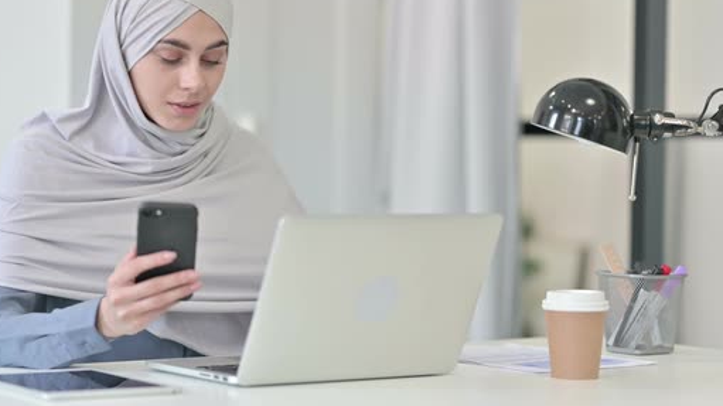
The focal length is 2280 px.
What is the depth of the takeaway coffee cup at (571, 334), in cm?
311.5
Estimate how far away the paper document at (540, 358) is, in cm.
338.9
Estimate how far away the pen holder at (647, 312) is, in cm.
349.5
